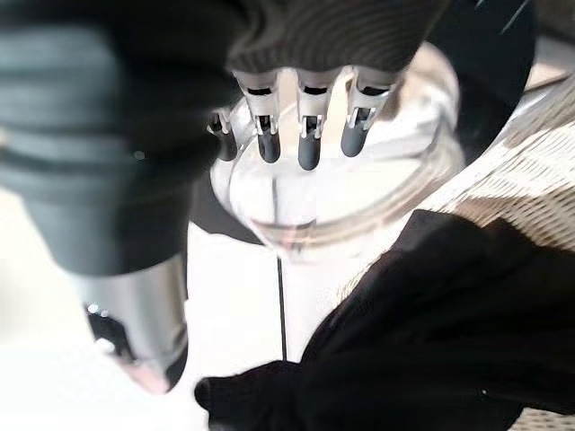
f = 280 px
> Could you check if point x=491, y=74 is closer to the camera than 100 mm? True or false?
false
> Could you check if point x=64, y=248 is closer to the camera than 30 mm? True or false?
false
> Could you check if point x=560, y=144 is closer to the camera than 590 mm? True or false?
true
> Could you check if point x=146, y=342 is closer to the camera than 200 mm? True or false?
true
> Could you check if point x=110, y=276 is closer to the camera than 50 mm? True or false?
false
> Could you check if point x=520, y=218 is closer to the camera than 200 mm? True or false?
false
